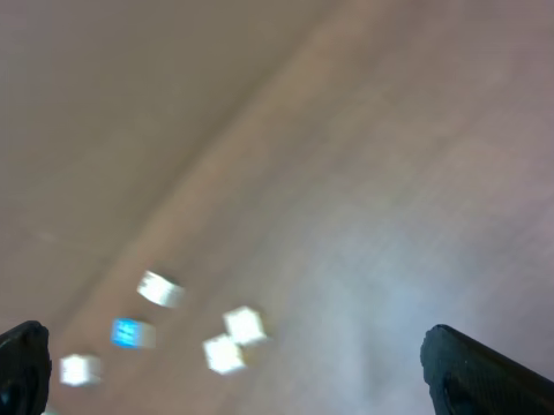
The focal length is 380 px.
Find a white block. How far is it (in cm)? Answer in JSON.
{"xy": [223, 352], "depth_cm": 40.1}
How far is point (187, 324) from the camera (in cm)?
46.5
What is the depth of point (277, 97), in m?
0.52
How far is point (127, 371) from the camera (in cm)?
48.2
